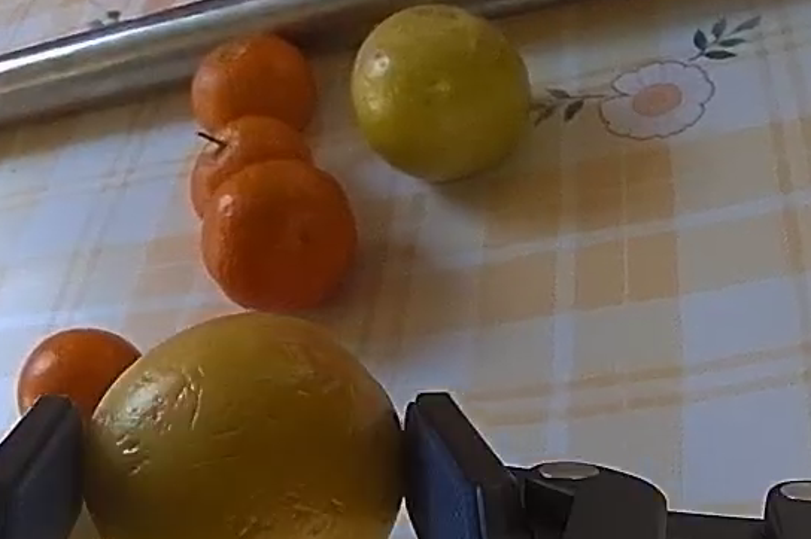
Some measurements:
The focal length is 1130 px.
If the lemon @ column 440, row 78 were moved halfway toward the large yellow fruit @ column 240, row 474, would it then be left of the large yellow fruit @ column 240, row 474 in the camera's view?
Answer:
No
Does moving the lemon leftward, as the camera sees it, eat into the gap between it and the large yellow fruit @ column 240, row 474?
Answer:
Yes
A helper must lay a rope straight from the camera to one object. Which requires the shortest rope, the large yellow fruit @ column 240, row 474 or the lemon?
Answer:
The large yellow fruit
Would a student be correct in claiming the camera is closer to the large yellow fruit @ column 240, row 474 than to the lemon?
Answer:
Yes
